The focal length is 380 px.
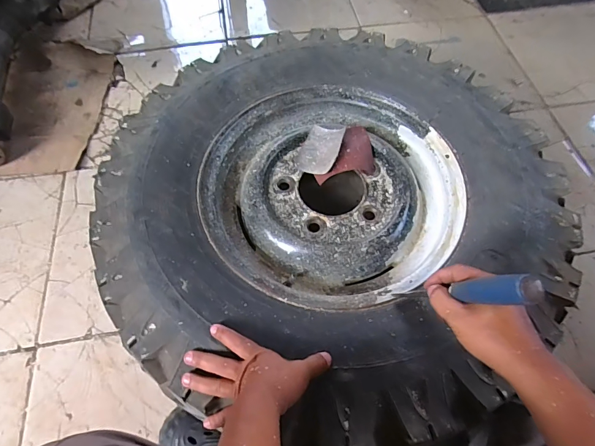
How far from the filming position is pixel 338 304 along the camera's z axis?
0.537 m

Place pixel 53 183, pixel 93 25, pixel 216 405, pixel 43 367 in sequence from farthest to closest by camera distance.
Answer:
pixel 93 25
pixel 53 183
pixel 43 367
pixel 216 405

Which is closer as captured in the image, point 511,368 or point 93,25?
point 511,368

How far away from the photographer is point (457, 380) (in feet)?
1.535

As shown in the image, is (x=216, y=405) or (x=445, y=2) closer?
(x=216, y=405)

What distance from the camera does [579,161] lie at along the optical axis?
880 mm

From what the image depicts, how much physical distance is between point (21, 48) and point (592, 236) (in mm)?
1489

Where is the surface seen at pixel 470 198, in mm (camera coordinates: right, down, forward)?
(283, -39, 614)

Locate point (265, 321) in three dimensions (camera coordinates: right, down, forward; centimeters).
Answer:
(-4.2, 12.9, 49.3)

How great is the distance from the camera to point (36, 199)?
2.716 feet

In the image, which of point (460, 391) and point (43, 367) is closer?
point (460, 391)

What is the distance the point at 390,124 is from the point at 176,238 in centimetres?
45.2

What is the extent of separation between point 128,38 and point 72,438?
112.7cm

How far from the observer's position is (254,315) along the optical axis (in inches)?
19.60

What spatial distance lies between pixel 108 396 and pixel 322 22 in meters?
1.095

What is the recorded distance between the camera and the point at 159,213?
56.8cm

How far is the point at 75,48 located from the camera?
105.6cm

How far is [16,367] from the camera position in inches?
26.07

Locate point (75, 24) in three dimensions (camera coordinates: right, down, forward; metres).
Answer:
(-0.660, -0.590, 1.123)

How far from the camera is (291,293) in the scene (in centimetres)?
55.1

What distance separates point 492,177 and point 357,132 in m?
0.240

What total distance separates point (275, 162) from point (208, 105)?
0.518ft

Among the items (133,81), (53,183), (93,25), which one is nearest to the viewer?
(53,183)
